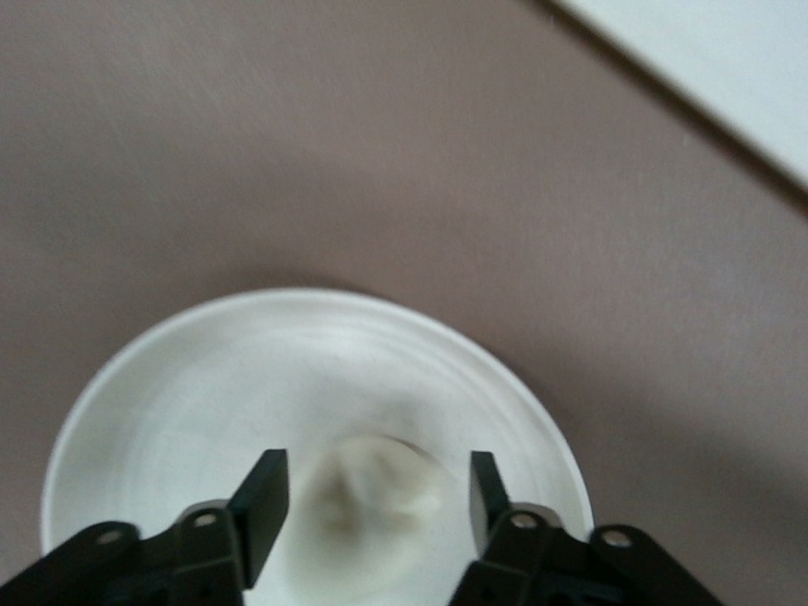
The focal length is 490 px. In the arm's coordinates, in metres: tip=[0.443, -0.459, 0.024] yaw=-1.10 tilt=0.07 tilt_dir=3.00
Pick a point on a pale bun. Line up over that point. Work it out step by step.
Pale bun: at (373, 485)
Spot straight below the gripper: (384, 458)
Gap right in the image ≈ -0.005 m
Gap up in the image ≈ -0.012 m
Image right, in the arm's axes = (cos(yaw), sin(yaw)) = (cos(-1.10), sin(-1.10)) = (0.454, -0.891)
Image up, in the arm's axes = (-sin(yaw), cos(yaw)) = (0.891, 0.454)
Move = gap right × image right + gap up × image up = -0.005 × (0.454, -0.891) + (-0.012) × (0.891, 0.454) = (-0.013, -0.001) m
Target = tip + move = (0.443, -0.459) + (-0.013, -0.001) = (0.430, -0.460) m
Distance to move = √((-0.013)² + (-0.001)²) = 0.013 m
Lined up already (within 0.02 m)? 0.013 < 0.02, so yes
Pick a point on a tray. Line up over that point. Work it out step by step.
Tray: at (720, 65)
Spot straight below the gripper: (384, 458)
Gap right in the image ≈ 0.115 m
Gap up in the image ≈ 0.140 m
Image right, in the arm's axes = (cos(yaw), sin(yaw)) = (cos(-1.10), sin(-1.10)) = (0.454, -0.891)
Image up, in the arm's axes = (-sin(yaw), cos(yaw)) = (0.891, 0.454)
Move = gap right × image right + gap up × image up = 0.115 × (0.454, -0.891) + 0.140 × (0.891, 0.454) = (0.177, -0.039) m
Target = tip + move = (0.443, -0.459) + (0.177, -0.039) = (0.620, -0.498) m
Distance to move = √(0.177² + (-0.039)²) = 0.181 m
Lined up already (within 0.02 m)? 0.181 ≥ 0.02, so no
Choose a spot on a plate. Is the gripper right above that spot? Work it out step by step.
Plate: at (191, 380)
Spot straight below the gripper: (384, 458)
Gap right in the image ≈ -0.069 m
Gap up in the image ≈ 0.034 m
Image right, in the arm's axes = (cos(yaw), sin(yaw)) = (cos(-1.10), sin(-1.10)) = (0.454, -0.891)
Image up, in the arm's axes = (-sin(yaw), cos(yaw)) = (0.891, 0.454)
Move = gap right × image right + gap up × image up = -0.069 × (0.454, -0.891) + 0.034 × (0.891, 0.454) = (-0.001, 0.077) m
Target = tip + move = (0.443, -0.459) + (-0.001, 0.077) = (0.442, -0.382) m
Distance to move = √((-0.001)² + 0.077²) = 0.077 m
Lined up (within 0.02 m)? 0.077 ≥ 0.02, so no
